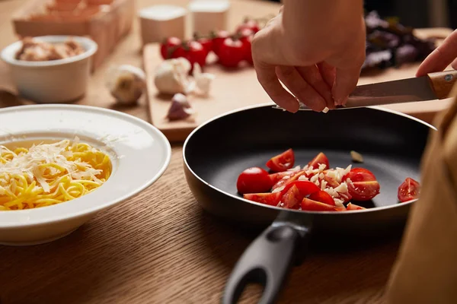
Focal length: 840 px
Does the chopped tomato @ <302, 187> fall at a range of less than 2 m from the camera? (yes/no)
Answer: yes
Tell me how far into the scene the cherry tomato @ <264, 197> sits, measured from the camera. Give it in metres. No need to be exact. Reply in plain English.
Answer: In camera coordinates, the cherry tomato @ <264, 197> has a depth of 0.74 m.
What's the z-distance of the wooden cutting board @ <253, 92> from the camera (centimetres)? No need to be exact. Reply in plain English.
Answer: The wooden cutting board @ <253, 92> lies at roughly 109 cm from the camera.
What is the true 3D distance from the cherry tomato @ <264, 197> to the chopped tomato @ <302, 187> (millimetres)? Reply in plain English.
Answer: The 3D distance between the cherry tomato @ <264, 197> and the chopped tomato @ <302, 187> comes to 36 mm.
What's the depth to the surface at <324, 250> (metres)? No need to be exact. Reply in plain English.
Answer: Measured from the camera, the surface at <324, 250> is 0.70 m away.
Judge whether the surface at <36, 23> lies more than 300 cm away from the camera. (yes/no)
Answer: no
